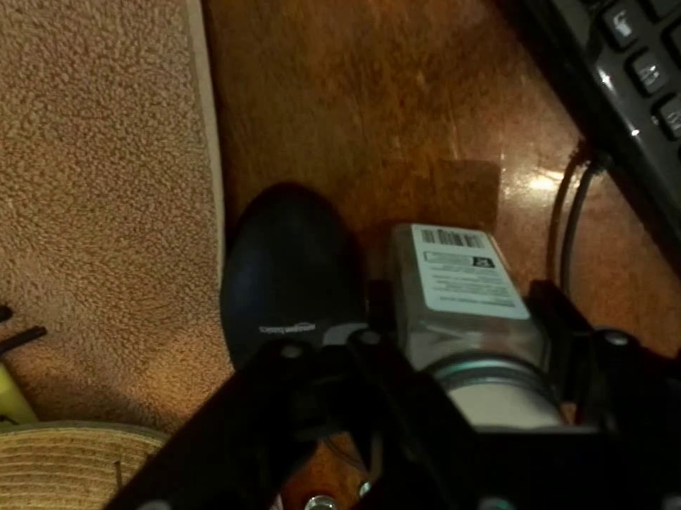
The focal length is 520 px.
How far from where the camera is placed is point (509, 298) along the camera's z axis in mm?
152

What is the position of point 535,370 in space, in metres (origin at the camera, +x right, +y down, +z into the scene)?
(0.050, 0.030, 0.132)

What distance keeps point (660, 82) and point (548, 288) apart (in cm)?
8.3

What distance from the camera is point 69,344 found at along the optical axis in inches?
9.45

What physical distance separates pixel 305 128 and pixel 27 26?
107 mm

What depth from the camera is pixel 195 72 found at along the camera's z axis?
199mm

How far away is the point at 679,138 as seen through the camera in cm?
17.9

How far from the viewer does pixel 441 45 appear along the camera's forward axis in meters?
0.19

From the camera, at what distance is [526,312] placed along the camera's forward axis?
147mm

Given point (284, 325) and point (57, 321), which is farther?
point (57, 321)

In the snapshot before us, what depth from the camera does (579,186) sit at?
0.666 ft

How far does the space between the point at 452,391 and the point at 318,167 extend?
0.378ft

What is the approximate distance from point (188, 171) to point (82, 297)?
0.248 feet

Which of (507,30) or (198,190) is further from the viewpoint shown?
(198,190)

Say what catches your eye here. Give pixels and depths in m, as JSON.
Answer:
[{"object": "tan cloth", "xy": [69, 142], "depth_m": 0.210}, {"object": "black mouse", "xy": [290, 275], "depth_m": 0.207}, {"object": "straw hat", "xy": [26, 467], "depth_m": 0.235}]

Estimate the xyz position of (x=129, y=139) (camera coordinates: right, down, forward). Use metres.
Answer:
(-0.082, -0.045, 0.208)

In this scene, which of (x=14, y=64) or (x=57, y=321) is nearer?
(x=14, y=64)

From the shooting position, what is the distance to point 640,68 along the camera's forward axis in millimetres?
170
